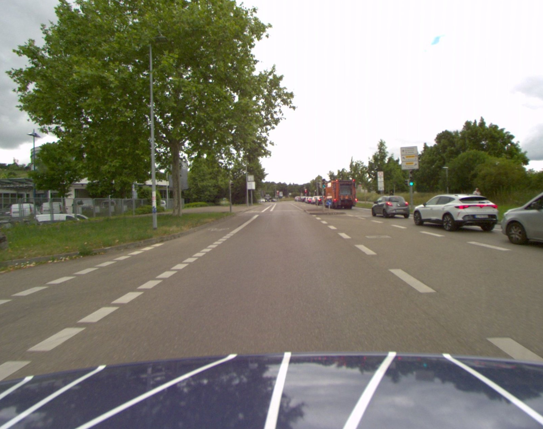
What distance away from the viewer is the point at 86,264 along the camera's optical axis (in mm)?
8570

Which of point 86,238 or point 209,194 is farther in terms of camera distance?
point 209,194

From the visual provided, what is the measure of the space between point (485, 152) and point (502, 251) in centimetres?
3018

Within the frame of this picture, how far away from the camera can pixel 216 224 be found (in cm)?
1854

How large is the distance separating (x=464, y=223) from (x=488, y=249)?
2.85 metres

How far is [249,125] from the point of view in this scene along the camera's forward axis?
16.5m

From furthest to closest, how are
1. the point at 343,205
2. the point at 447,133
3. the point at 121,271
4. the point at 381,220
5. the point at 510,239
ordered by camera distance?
the point at 447,133 > the point at 343,205 > the point at 381,220 > the point at 510,239 > the point at 121,271

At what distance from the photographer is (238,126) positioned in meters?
13.9

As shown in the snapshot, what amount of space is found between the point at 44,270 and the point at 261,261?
534cm

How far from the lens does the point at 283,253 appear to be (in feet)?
29.3

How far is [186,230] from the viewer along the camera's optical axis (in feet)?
46.2

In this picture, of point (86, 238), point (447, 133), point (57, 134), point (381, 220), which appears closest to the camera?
point (86, 238)

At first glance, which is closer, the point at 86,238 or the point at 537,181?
the point at 86,238

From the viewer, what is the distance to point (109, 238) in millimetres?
11407

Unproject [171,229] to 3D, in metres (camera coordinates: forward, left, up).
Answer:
(13.92, 4.36, -0.63)

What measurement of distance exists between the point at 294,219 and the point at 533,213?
14.8m

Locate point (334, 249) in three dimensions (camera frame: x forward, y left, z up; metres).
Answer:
(9.61, -1.99, -1.07)

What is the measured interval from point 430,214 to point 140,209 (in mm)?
27133

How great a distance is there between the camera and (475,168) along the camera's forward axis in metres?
28.5

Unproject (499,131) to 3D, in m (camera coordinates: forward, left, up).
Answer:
(32.24, -25.11, 9.11)

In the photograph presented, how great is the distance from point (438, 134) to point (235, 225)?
1385 inches

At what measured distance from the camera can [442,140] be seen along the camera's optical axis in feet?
128

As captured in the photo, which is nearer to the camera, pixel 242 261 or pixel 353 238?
pixel 242 261
